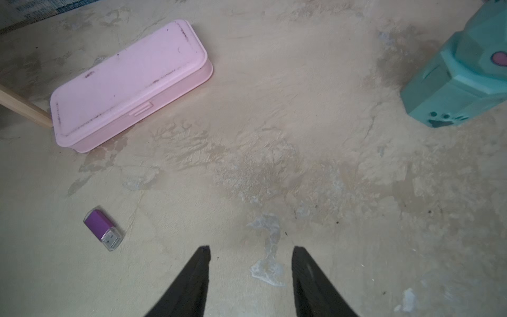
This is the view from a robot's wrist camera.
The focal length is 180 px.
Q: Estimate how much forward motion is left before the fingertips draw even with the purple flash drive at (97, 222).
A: 0.080 m
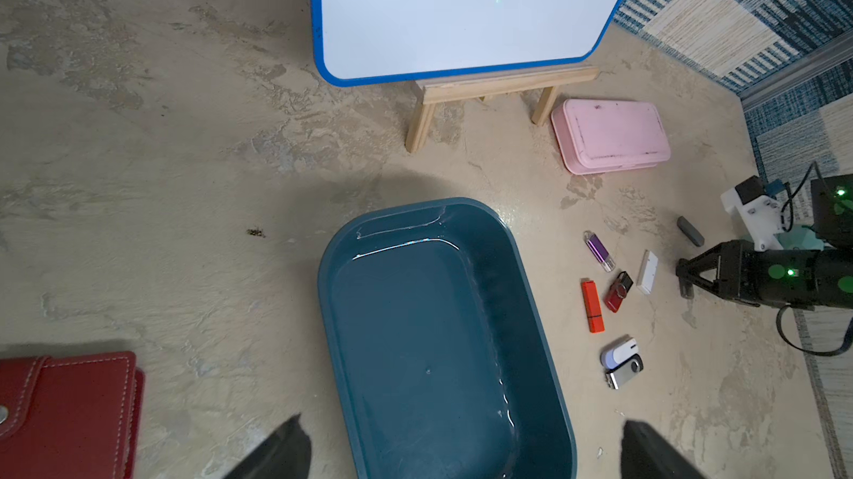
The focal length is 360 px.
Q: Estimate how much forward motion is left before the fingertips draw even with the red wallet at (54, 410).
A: 0.071 m
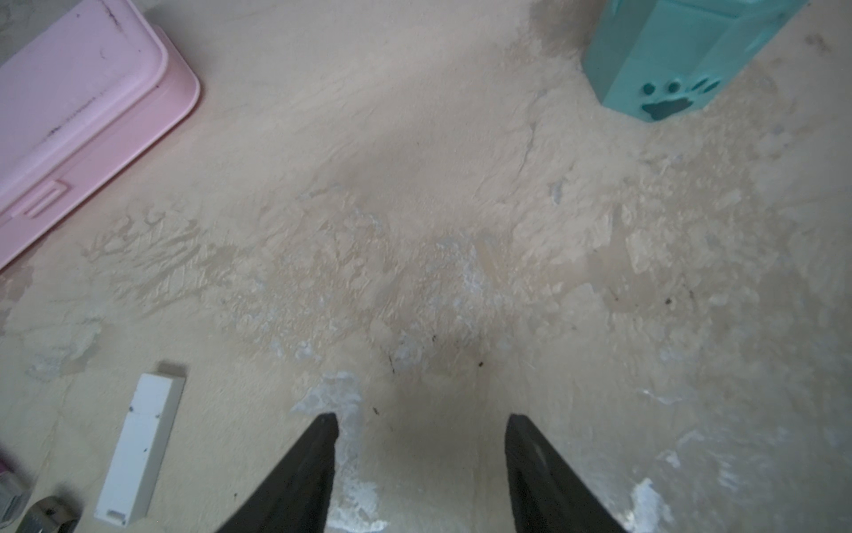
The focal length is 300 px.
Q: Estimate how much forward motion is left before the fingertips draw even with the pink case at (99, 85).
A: 0.119 m
